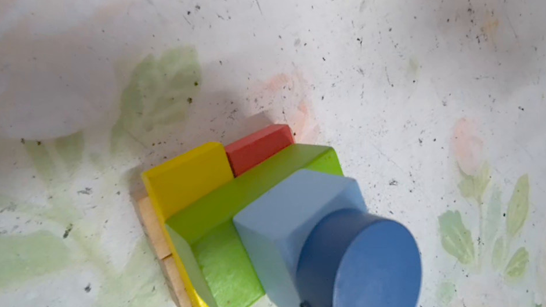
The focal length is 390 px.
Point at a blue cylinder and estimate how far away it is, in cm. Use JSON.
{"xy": [361, 256], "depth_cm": 9.2}
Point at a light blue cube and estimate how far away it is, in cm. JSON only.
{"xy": [275, 223], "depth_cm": 10.6}
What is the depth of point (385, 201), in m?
0.24
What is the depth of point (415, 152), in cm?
25.8
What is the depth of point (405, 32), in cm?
25.2
